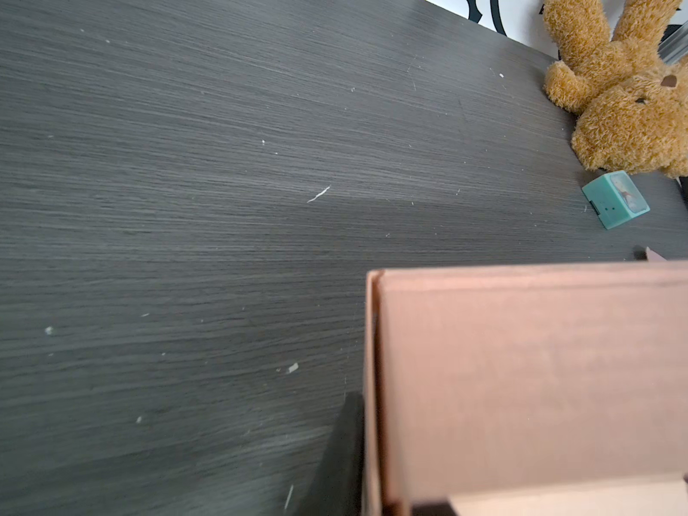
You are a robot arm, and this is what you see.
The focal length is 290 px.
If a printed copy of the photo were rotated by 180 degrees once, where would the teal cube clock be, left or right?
left

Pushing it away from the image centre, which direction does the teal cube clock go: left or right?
right

